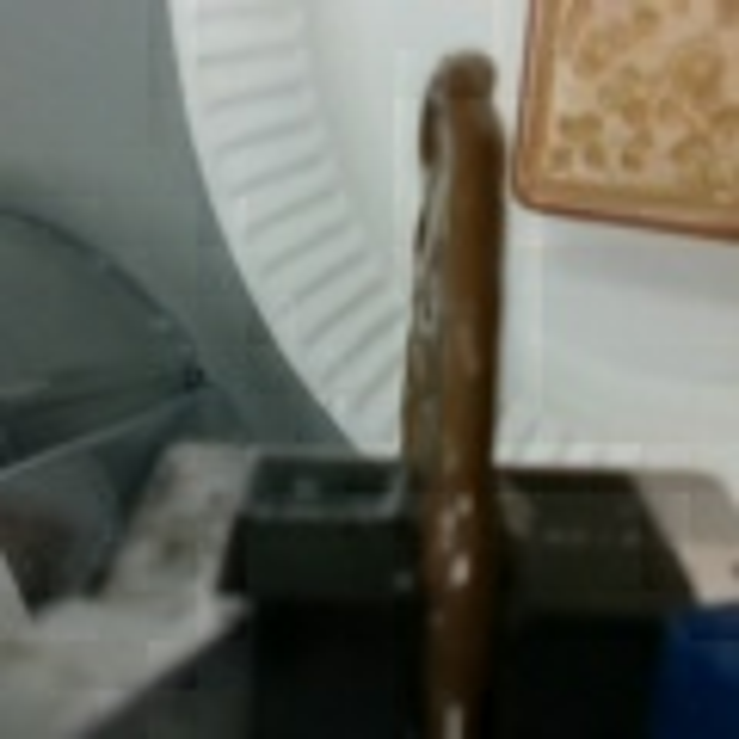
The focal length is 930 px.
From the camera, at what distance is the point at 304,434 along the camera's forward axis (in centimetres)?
23.9

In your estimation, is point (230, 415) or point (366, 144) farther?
point (230, 415)

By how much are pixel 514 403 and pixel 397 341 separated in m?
0.028

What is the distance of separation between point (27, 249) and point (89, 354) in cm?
4.3

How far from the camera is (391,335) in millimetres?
196

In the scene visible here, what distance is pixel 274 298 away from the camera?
205 millimetres

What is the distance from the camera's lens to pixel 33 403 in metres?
0.225

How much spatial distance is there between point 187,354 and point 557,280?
0.114 m

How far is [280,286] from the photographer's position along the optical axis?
20.4cm

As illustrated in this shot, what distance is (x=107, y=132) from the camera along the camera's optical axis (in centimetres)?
25.3

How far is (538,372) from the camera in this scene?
185 mm

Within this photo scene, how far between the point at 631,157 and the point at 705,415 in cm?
4.9

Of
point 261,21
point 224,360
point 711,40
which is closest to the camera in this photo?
point 711,40

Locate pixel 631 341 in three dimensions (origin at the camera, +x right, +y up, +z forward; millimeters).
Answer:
(43, 11, 175)

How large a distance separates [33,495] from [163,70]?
109mm

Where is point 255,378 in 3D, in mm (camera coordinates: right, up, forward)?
(-38, 5, 243)

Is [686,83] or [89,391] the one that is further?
[89,391]

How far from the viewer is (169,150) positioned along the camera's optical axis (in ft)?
0.790

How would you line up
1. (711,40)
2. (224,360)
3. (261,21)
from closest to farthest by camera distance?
(711,40) < (261,21) < (224,360)

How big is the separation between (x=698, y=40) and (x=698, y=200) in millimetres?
23

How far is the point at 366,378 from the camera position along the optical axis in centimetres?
19.7

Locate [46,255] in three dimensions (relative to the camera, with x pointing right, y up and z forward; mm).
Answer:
(-98, 40, 260)

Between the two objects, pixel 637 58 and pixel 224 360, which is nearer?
pixel 637 58
